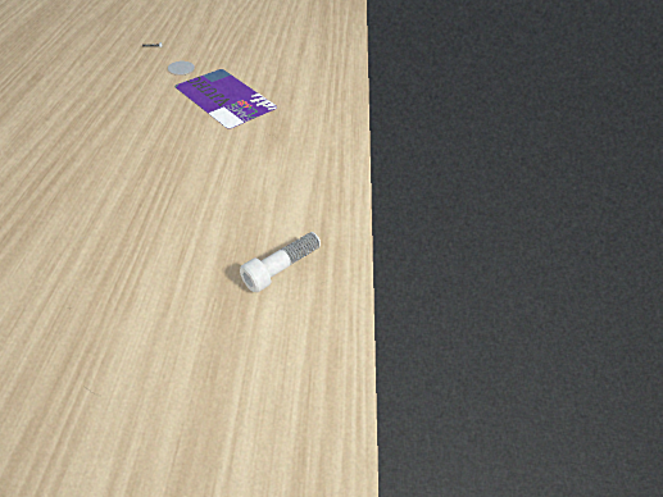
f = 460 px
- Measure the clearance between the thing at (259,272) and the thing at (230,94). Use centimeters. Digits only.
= 14.1
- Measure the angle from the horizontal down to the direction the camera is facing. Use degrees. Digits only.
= 49
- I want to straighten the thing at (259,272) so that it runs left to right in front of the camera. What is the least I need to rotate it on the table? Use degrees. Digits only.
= 42
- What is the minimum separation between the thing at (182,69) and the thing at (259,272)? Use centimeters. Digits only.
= 23.8
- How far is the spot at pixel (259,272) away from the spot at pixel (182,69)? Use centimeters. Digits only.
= 26.9
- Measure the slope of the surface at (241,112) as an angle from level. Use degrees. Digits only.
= 0
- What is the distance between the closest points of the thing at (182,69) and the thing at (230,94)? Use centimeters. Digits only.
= 1.0
